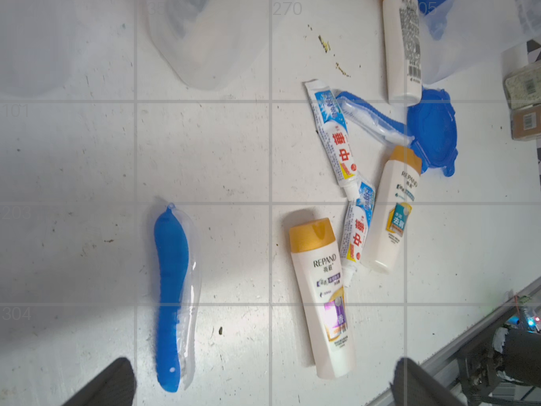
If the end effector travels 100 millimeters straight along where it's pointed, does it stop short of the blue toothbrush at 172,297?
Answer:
No.
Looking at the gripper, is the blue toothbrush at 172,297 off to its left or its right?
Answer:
left
